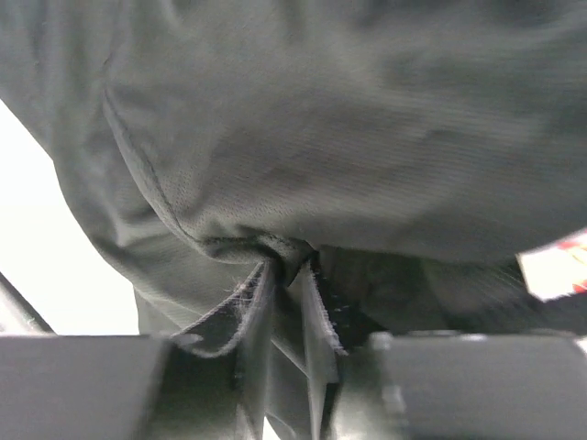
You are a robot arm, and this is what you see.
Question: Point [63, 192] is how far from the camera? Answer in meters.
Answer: 0.193

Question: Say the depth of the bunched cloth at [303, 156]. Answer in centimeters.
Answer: 12.1

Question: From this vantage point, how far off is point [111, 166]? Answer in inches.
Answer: 6.9

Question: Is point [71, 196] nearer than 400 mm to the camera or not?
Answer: Yes

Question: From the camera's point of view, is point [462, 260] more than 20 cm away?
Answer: No

